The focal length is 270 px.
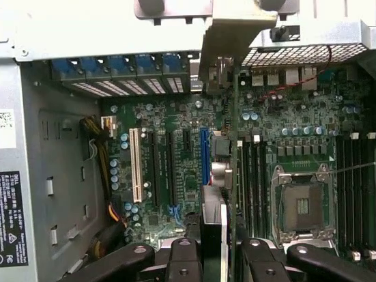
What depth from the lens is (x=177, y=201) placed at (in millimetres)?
320

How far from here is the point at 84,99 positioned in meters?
0.278

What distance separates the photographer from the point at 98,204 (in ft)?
0.994

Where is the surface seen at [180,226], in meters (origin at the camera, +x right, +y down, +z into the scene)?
(-0.010, 0.103, 0.323)

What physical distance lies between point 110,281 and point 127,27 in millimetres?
145

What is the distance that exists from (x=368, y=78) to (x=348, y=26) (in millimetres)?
187

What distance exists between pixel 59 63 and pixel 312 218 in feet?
1.025

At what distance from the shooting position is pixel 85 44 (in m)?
0.173

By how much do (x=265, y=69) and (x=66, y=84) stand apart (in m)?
0.202

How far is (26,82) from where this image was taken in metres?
0.184

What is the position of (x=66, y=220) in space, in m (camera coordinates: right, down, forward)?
(-0.103, 0.067, 0.229)

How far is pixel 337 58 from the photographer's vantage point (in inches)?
10.45

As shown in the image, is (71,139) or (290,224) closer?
(71,139)

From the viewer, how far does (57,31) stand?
174mm

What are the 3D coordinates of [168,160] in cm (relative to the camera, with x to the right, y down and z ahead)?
(-2.3, 2.3, 32.2)

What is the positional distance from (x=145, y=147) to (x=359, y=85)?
0.885 feet

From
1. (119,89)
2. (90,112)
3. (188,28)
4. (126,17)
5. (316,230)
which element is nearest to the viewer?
(188,28)

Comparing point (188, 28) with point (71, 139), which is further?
point (71, 139)

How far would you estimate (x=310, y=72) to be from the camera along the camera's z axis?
0.288 metres

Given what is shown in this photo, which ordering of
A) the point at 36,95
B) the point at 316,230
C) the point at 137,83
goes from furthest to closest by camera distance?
the point at 316,230
the point at 137,83
the point at 36,95

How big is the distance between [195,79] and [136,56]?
0.208 feet

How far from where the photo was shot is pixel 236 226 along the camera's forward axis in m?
0.128
